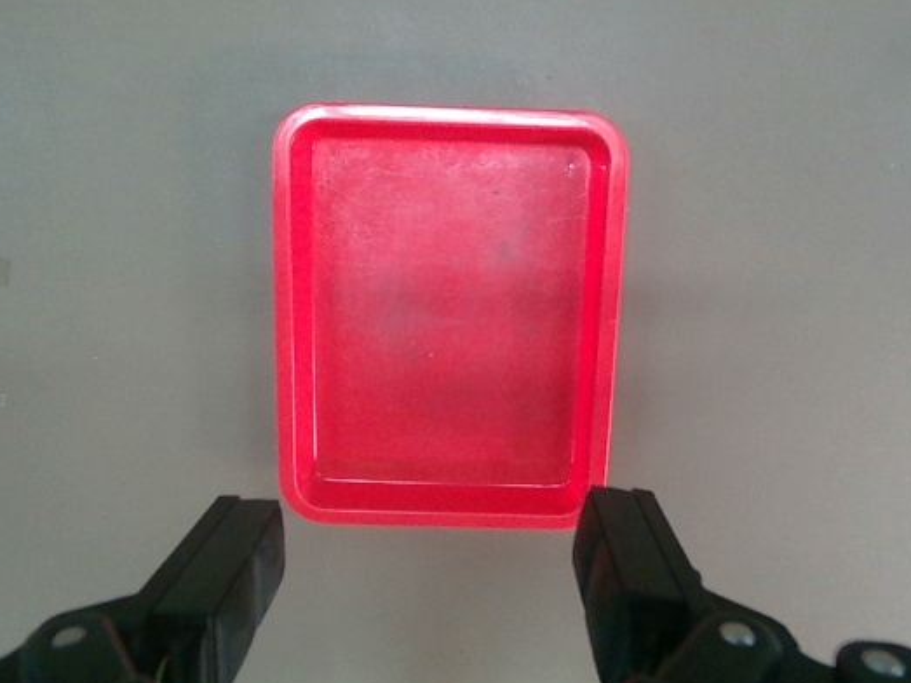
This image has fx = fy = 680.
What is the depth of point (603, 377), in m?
0.533
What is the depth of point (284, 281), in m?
0.517
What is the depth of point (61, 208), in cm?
53.4
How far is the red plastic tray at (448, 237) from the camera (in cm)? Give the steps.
Physical span ~ 32.8 cm
Edges: (440, 523), (451, 108)
Span in the image = sqrt((451 - 440)**2 + (523 - 108)**2) = 415 px
Depth = focal length * physical span / span in the image = 680 * 32.8 / 415 = 53.7 cm
